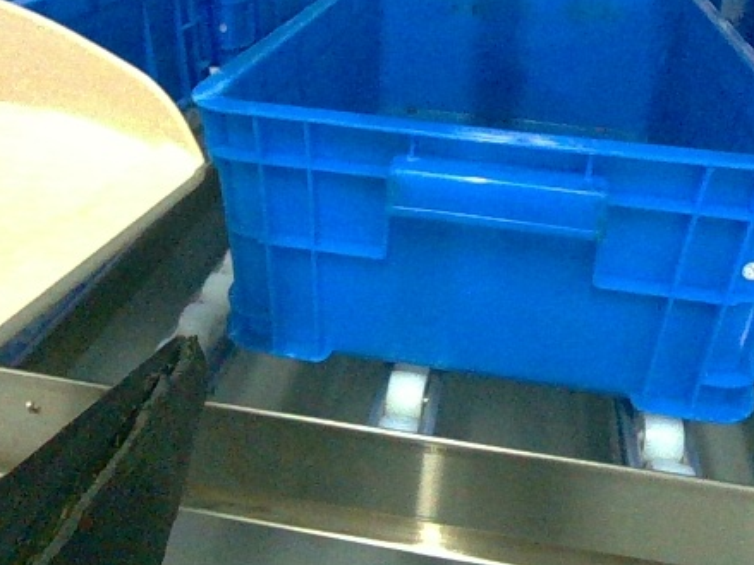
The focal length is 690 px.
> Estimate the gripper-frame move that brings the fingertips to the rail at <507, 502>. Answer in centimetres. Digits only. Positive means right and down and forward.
3.6, 24.6, 15.4
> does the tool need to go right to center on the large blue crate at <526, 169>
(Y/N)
Y
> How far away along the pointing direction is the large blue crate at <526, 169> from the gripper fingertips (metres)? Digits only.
0.216
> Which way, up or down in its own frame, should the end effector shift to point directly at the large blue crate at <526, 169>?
down
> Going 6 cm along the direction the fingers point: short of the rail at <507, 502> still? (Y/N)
Y
